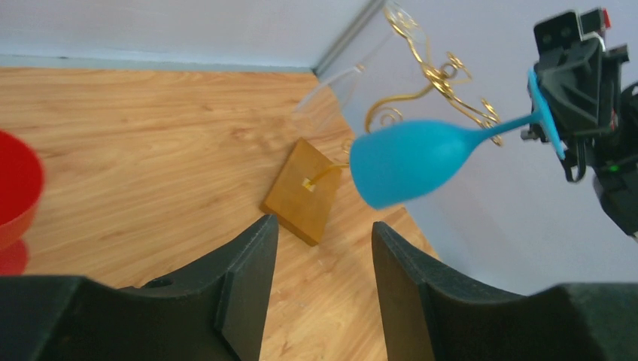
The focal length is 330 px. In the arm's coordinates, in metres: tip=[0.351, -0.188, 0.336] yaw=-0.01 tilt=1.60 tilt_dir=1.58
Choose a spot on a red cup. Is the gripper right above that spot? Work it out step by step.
Red cup: at (20, 165)
Spot straight below the gripper: below the image
Gap right in the image ≈ -0.158 m
Gap up in the image ≈ 0.076 m
Image right, in the arm's axes = (cos(yaw), sin(yaw)) = (cos(-0.01), sin(-0.01)) = (1.000, -0.010)
Image up, in the arm's axes = (-sin(yaw), cos(yaw)) = (0.010, 1.000)
Move = gap right × image right + gap up × image up = -0.158 × (1.000, -0.010) + 0.076 × (0.010, 1.000) = (-0.157, 0.078) m
Goal = tip + move = (0.351, -0.188) + (-0.157, 0.078) = (0.194, -0.110) m
Length of the move = √((-0.157)² + 0.078²) = 0.175 m
Lined up (within 0.02 m)? 0.175 ≥ 0.02, so no
